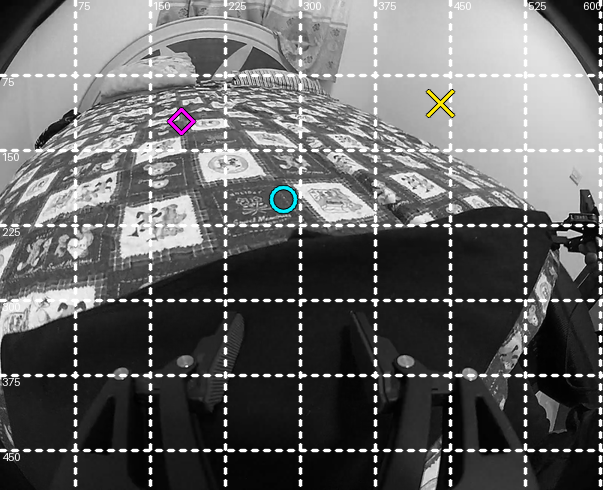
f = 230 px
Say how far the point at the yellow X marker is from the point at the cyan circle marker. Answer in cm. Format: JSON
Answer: {"estimate_cm": 179.9}
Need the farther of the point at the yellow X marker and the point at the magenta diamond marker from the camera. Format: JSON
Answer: {"estimate": "point at the yellow X marker"}
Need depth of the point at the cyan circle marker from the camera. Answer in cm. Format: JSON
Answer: {"estimate_cm": 22.9}
